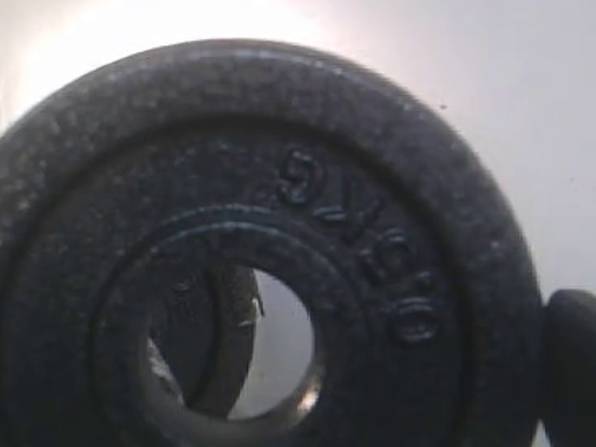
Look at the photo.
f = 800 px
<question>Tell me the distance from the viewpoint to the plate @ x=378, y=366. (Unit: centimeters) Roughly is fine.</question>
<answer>~10 cm.</answer>
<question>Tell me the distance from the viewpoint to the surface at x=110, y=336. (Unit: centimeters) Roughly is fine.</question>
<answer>~10 cm.</answer>
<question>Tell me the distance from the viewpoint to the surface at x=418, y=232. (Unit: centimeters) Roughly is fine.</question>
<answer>~10 cm.</answer>
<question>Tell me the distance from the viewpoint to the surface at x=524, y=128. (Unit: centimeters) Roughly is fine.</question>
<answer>~19 cm.</answer>
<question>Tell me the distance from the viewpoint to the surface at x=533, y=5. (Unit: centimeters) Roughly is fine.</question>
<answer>~20 cm.</answer>
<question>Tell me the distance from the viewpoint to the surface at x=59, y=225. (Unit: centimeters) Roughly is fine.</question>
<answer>~10 cm.</answer>
